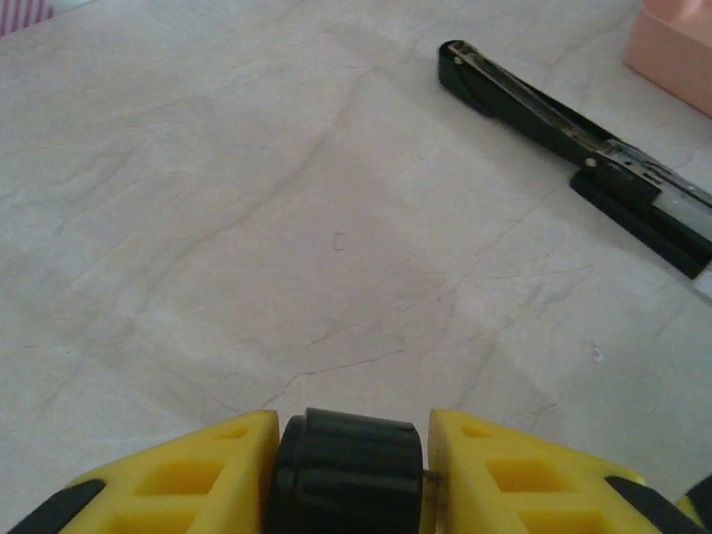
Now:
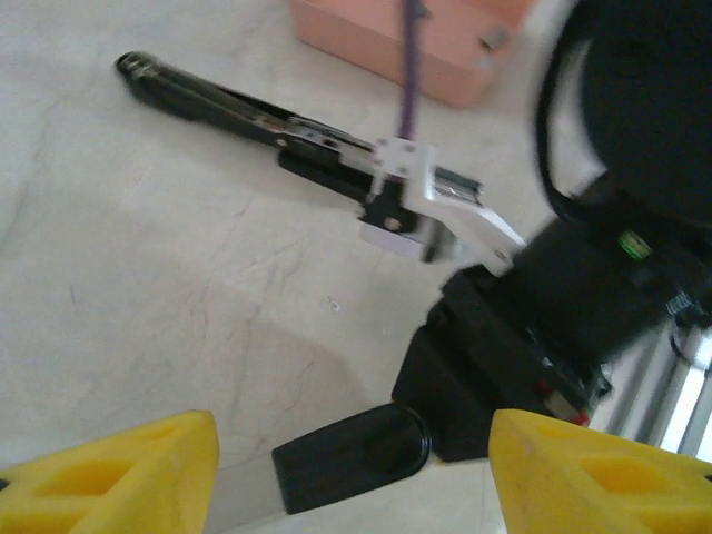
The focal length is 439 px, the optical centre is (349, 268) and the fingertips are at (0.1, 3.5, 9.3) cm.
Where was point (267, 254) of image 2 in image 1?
[534, 271]
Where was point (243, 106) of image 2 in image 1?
[556, 115]
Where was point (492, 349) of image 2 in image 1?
out of view
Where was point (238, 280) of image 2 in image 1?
[496, 287]
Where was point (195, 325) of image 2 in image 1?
[439, 313]
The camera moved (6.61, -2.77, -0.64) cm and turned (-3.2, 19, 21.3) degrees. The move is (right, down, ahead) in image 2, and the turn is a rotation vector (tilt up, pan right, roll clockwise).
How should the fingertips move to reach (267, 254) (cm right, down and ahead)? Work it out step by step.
In image 1: (534, 271)
Lens distortion: small
With the camera's turn undone = (534, 271) rotated by (3.2, -19, -21.3) degrees = (367, 210)
Parallax in x = 367 - 267 = 100 px
Pixels from centre = 367 - 349 = 18 px
Depth = (focal length * move right - pixels from centre * move ahead) / parallax = (439 * 6.61 - 18 * (-0.64)) / 100 = (2901.79 - (-11.52)) / 100 = 2913.31 / 100 = 29.1 cm
Right of the camera = (x - centre x) * depth / focal length = (267 - 349) * 29.1 / 439 = -5.4 cm
Down from the camera = (y - centre y) * depth / focal length = (254 - 268) * 29.1 / 439 = -0.9 cm
Offset = (right, down, depth) - fingertips = (-5.4, -0.9, 29.1) - (0.1, 3.5, 9.3) = (-5.5, -4.4, 19.8) cm
Between the fingers? no
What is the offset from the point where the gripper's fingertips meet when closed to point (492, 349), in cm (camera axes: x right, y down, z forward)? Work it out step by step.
In image 1: out of view, so can't triangulate
Estimated depth ~ 14.7 cm
Right of the camera = (x - centre x) * depth / focal length = (492 - 349) * 14.7 / 439 = 4.8 cm
Down from the camera = (y - centre y) * depth / focal length = (349 - 268) * 14.7 / 439 = 2.7 cm
Offset = (right, down, depth) - fingertips = (4.8, 2.7, 14.7) - (0.1, 3.5, 9.3) = (4.7, -0.8, 5.4) cm
Between the fingers? no
